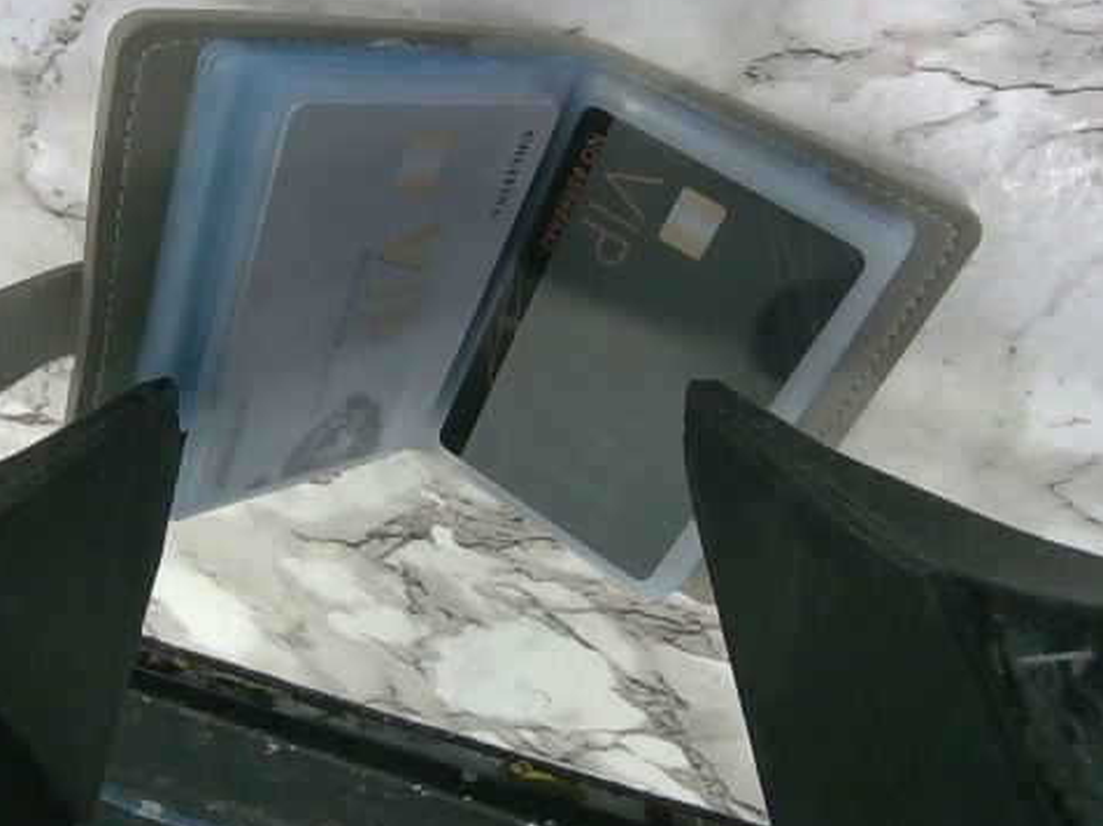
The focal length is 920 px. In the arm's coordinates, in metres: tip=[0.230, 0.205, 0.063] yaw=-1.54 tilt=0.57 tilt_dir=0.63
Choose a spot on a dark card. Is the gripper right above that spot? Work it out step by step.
Dark card: at (662, 278)
Going straight down, the gripper lands at: (502, 312)
Error right in the picture: about 0.031 m
Error up in the picture: about 0.013 m
Picture right, in the arm's axes = (cos(yaw), sin(yaw)) = (cos(-1.54), sin(-1.54)) = (0.031, -1.000)
Picture up, in the arm's axes = (-sin(yaw), cos(yaw)) = (1.000, 0.031)
Move = error right * picture right + error up * picture up = 0.031 * (0.031, -1.000) + 0.013 * (1.000, 0.031) = (0.014, -0.031) m
New position = tip + move = (0.230, 0.205) + (0.014, -0.031) = (0.244, 0.174) m
Distance to move = sqrt(0.014^2 + (-0.031)^2) = 0.034 m
Lined up (within 0.02 m)? 0.034 >= 0.02, so no
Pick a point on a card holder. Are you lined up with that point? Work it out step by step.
Card holder: at (471, 245)
Going straight down, the gripper lands at: (502, 312)
Error right in the picture: about -0.002 m
Error up in the picture: about 0.017 m
Picture right, in the arm's axes = (cos(yaw), sin(yaw)) = (cos(-1.54), sin(-1.54)) = (0.031, -1.000)
Picture up, in the arm's axes = (-sin(yaw), cos(yaw)) = (1.000, 0.031)
Move = error right * picture right + error up * picture up = -0.002 * (0.031, -1.000) + 0.017 * (1.000, 0.031) = (0.017, 0.003) m
New position = tip + move = (0.230, 0.205) + (0.017, 0.003) = (0.247, 0.208) m
Distance to move = sqrt(0.017^2 + 0.003^2) = 0.017 m
Lined up (within 0.02 m)? 0.017 < 0.02, so yes
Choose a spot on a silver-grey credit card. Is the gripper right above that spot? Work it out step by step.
Silver-grey credit card: at (394, 196)
Going straight down, the gripper lands at: (502, 312)
Error right in the picture: about -0.008 m
Error up in the picture: about 0.032 m
Picture right, in the arm's axes = (cos(yaw), sin(yaw)) = (cos(-1.54), sin(-1.54)) = (0.031, -1.000)
Picture up, in the arm's axes = (-sin(yaw), cos(yaw)) = (1.000, 0.031)
Move = error right * picture right + error up * picture up = -0.008 * (0.031, -1.000) + 0.032 * (1.000, 0.031) = (0.032, 0.009) m
New position = tip + move = (0.230, 0.205) + (0.032, 0.009) = (0.262, 0.214) m
Distance to move = sqrt(0.032^2 + 0.009^2) = 0.033 m
Lined up (within 0.02 m)? 0.033 >= 0.02, so no
